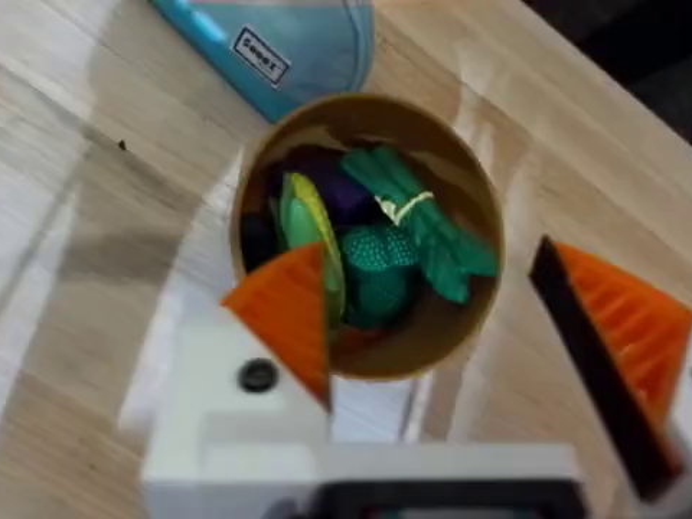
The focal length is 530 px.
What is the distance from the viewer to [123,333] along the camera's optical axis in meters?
0.278

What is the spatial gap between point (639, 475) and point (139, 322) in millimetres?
239

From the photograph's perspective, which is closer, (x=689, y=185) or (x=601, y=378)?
(x=601, y=378)

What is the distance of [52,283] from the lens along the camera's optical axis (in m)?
0.269

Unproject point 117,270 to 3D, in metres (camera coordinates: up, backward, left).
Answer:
(-0.006, -0.282, 0.126)

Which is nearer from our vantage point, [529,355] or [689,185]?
[529,355]

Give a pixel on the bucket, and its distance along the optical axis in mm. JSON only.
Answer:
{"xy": [430, 329], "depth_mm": 261}

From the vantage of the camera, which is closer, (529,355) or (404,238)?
(404,238)

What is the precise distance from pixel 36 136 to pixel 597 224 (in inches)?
14.78

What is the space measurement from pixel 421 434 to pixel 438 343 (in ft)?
0.360

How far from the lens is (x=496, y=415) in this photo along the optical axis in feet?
1.152

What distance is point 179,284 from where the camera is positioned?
29.2 cm

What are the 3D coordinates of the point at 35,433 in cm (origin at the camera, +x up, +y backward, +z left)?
(-8.9, -25.7, 15.9)

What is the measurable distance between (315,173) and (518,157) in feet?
0.597

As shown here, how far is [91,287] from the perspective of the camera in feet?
0.905

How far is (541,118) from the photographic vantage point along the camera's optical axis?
1.301 ft

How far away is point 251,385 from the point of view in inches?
4.50

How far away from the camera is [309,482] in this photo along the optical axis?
0.303 feet

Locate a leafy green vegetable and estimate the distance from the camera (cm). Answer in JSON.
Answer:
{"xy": [423, 229], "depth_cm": 26.3}
